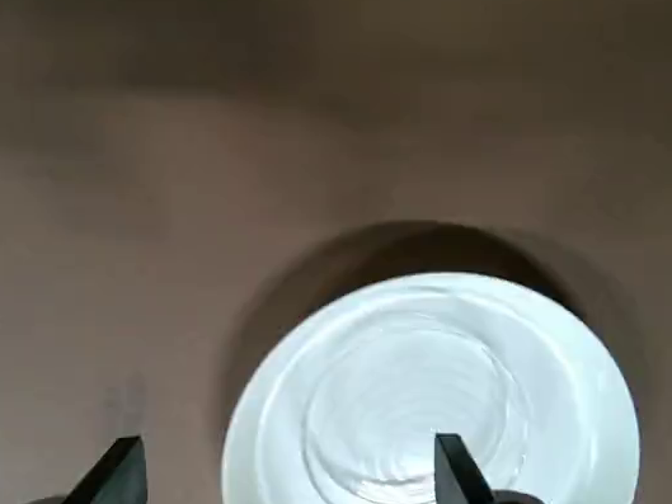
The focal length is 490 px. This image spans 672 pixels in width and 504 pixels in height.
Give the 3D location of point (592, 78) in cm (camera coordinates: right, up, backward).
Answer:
(11.2, 7.6, -21.8)

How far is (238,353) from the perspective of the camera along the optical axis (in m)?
0.22

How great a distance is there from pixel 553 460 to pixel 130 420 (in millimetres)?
204

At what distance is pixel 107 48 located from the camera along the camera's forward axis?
0.658 feet

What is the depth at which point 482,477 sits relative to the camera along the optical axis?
113 millimetres

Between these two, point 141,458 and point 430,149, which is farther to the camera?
point 430,149

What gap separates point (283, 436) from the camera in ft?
0.73

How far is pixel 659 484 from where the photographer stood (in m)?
0.25

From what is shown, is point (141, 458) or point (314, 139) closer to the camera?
point (141, 458)

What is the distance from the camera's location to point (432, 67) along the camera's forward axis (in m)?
0.21

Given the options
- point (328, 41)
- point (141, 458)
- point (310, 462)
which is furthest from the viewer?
point (310, 462)

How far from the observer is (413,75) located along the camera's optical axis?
0.21 m

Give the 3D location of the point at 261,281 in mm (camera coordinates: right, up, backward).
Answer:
(-34, -13, -219)

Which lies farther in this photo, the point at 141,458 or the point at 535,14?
the point at 535,14

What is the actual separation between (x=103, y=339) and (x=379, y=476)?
144mm

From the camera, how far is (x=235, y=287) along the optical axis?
0.718 feet

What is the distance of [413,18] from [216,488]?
231mm

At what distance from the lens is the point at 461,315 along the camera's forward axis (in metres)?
0.22

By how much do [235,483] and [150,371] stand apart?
63 mm

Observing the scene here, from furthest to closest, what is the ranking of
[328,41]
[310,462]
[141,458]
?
[310,462] > [328,41] > [141,458]

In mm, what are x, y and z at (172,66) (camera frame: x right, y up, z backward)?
(-68, 77, -204)

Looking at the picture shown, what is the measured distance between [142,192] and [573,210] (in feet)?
0.63

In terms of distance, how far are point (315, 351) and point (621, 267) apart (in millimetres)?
148
